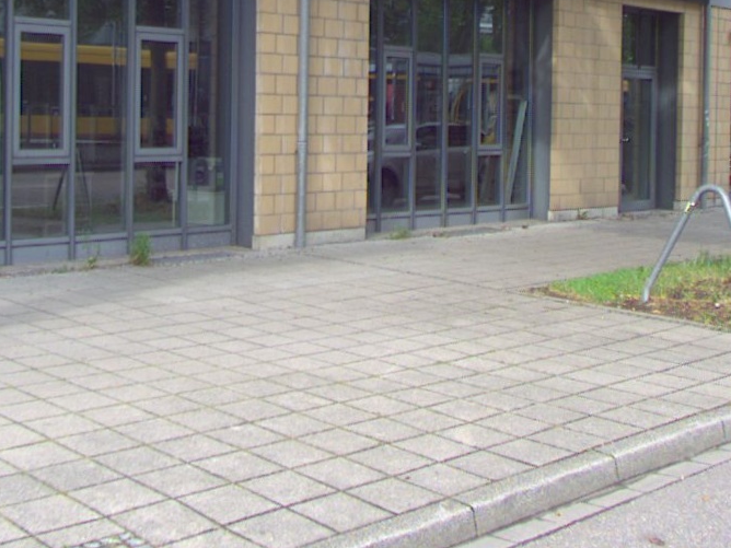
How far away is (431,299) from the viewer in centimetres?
869

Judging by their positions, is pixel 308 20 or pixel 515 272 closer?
pixel 515 272

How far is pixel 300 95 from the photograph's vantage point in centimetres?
1120

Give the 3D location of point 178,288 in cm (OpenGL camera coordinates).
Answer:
(-150, -11, -866)

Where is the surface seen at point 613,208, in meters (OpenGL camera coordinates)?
(3.47, 0.94, -15.90)

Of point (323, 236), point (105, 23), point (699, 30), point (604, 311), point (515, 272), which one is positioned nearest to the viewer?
point (604, 311)

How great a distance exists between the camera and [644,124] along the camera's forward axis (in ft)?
61.0

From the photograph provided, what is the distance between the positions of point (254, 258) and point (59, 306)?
2982 mm

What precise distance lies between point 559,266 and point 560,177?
450 centimetres

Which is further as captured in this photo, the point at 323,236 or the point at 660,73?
the point at 660,73

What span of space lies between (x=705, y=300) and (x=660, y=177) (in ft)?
29.5

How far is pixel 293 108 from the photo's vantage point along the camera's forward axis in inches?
443

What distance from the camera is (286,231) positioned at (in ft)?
37.3

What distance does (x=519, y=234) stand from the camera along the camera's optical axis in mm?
13121

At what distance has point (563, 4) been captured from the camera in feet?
47.9

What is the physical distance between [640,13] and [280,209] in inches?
320

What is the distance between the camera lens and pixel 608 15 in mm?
15469

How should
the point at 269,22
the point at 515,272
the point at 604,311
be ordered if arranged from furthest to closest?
1. the point at 269,22
2. the point at 515,272
3. the point at 604,311

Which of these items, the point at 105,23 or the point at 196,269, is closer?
the point at 196,269

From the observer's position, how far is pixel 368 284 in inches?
361

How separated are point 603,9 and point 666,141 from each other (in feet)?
9.82

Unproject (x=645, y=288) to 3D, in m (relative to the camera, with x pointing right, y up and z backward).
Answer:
(2.25, -0.08, -9.25)

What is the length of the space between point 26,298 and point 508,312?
11.8 feet
